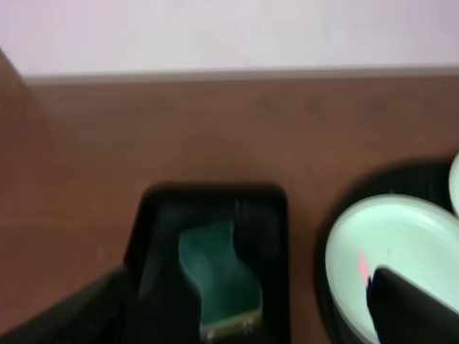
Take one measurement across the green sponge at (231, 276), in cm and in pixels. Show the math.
True size ≈ 6.3 cm
Opposite edges: (195, 286), (251, 271)
Apparent size = √((251 - 195)² + (286 - 271)²) = 58 px
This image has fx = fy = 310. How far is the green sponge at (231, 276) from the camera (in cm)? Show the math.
Distance from the camera = focal length × true size / apparent size = 310 × 6.3 / 58 = 33.7 cm
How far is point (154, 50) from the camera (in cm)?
58.7
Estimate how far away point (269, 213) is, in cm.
42.0
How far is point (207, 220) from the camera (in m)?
0.42
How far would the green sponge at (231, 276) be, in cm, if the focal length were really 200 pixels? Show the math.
Distance from the camera = focal length × true size / apparent size = 200 × 6.3 / 58 = 21.7 cm
